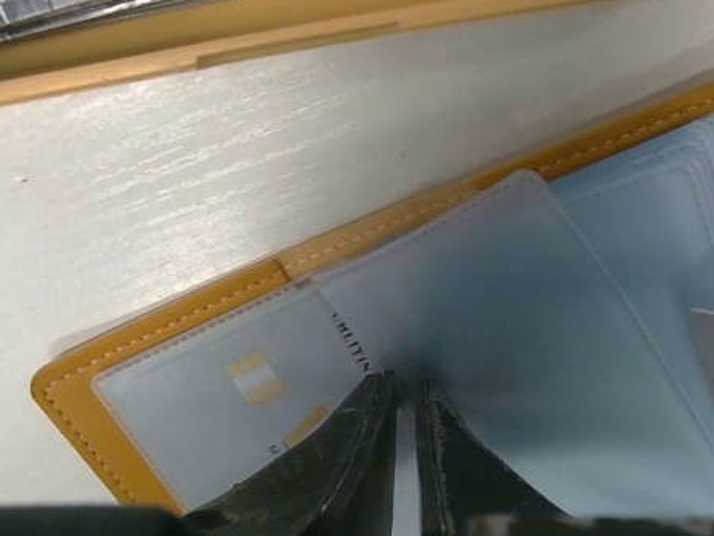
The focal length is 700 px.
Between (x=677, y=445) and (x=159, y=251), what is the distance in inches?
4.66

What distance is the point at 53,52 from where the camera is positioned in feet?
0.410

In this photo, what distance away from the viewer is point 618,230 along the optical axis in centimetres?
13.2

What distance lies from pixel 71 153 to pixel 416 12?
0.264 ft

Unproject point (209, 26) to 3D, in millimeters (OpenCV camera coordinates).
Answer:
(-25, -41, 125)

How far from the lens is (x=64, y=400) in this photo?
156mm

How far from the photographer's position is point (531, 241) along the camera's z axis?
13.3 centimetres

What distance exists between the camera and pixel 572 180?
13.0 cm

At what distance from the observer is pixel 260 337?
145 millimetres

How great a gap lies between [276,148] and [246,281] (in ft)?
0.091

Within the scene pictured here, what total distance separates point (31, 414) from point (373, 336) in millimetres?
79

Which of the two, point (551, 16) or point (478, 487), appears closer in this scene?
point (478, 487)

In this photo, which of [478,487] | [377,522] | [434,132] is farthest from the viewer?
[434,132]

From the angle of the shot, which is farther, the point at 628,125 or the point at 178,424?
the point at 178,424

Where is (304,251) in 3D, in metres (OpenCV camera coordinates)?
(-0.010, -0.003, 0.142)

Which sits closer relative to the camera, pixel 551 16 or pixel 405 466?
pixel 551 16

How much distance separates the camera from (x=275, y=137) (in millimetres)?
136

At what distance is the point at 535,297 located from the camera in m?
0.137

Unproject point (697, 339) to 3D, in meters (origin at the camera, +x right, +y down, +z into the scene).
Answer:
(0.070, 0.015, 0.137)

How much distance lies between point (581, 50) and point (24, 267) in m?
0.117

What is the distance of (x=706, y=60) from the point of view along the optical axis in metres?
0.127

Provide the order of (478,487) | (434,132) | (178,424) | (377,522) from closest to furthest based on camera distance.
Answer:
(478,487) < (377,522) < (434,132) < (178,424)
